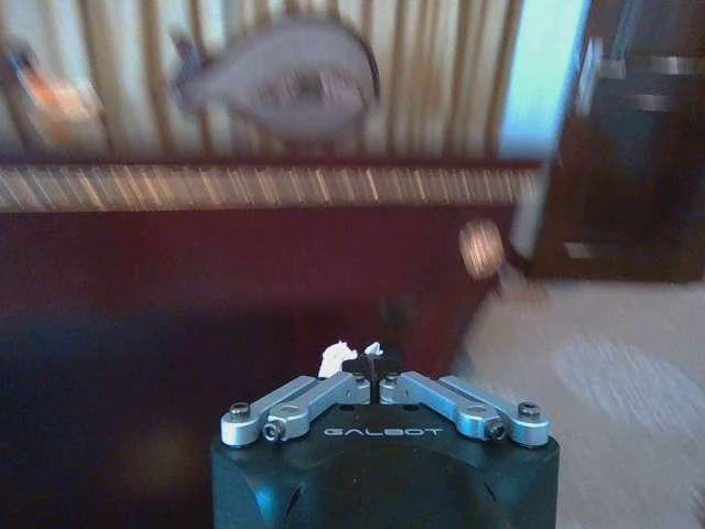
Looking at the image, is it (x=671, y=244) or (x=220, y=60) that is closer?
(x=220, y=60)

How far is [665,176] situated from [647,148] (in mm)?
159

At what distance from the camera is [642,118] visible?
1.635m

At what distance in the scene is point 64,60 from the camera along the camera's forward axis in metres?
1.688

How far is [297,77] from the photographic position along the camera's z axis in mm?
1544

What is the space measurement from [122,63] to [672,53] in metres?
2.091

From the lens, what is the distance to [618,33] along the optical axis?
5.004 feet

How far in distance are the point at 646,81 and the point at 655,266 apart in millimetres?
816

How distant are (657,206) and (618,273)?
324mm

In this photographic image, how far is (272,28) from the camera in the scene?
1.508 m

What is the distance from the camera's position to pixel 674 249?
6.181 feet

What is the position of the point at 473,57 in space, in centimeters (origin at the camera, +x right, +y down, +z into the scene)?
(58.6, -98.2, 200.6)

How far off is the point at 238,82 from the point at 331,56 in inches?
13.80

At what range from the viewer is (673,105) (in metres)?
1.606

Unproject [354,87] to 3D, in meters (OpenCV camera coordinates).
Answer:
(0.023, -0.663, 1.586)

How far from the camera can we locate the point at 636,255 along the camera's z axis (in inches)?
74.91

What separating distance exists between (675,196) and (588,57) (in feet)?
2.306

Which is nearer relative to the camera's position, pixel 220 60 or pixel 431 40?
pixel 220 60

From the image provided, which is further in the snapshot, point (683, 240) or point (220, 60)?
point (683, 240)

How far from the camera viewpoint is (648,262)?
1.913 m

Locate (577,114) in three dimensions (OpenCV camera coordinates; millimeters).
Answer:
(891, -595, 1658)
